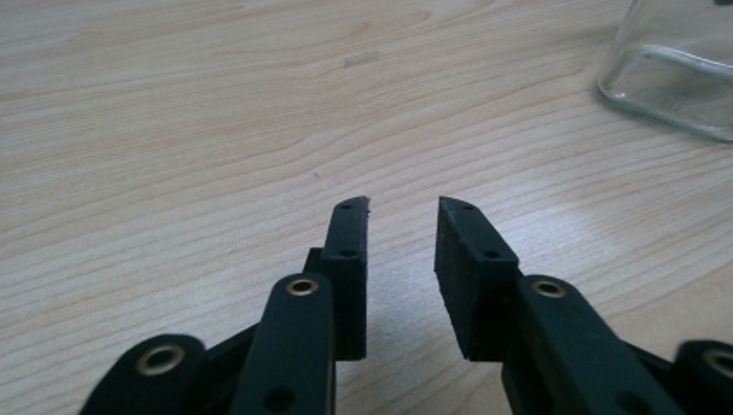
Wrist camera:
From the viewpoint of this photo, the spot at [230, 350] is 6.1 centimeters away.
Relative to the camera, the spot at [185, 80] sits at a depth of 21.0 centimeters.
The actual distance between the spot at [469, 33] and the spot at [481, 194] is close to 13.1 centimeters.
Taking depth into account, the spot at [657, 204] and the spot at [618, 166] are 2.2 centimeters apart.
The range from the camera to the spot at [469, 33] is 23.2 centimeters.
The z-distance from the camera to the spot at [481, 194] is 15.4 centimeters.
